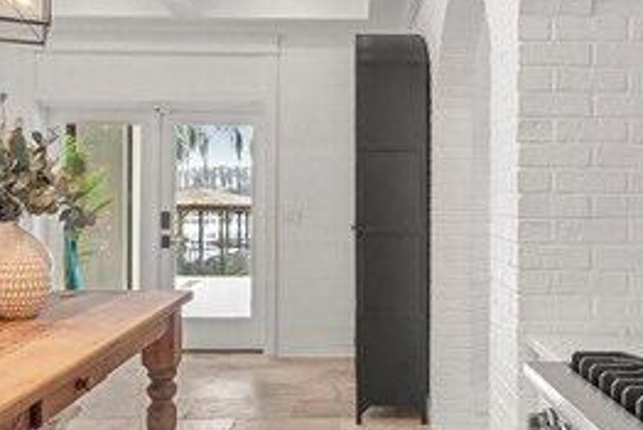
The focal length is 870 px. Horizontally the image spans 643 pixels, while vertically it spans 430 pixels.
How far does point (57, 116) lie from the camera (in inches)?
293

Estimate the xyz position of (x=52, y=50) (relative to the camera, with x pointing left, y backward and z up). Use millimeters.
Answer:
(2180, -7232, 1343)

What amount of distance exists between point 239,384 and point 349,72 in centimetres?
268

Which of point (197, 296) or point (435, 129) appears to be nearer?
point (435, 129)

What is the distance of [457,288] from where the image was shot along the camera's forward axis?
4681 millimetres

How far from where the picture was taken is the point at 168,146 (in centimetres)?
738

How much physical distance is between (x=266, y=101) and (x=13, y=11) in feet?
12.4

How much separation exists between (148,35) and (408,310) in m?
3.53

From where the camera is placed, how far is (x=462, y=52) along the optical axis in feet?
15.0

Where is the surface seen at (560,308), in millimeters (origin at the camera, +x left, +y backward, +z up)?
(-653, -2335, -253)

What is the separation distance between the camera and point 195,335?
7366mm

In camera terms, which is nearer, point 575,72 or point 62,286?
point 575,72

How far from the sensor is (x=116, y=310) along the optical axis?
277 centimetres

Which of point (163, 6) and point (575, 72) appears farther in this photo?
point (163, 6)

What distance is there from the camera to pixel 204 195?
292 inches

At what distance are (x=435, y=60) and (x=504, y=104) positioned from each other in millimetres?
2170

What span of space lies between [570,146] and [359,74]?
2.71m

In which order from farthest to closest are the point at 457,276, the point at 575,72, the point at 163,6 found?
the point at 163,6
the point at 457,276
the point at 575,72

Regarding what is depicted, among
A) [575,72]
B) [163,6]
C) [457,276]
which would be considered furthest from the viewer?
[163,6]

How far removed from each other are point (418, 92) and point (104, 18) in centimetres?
300

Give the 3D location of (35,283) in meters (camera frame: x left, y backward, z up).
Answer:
(0.80, -2.49, -0.19)

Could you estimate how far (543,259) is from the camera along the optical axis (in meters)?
2.34

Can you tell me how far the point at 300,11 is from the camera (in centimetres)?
657
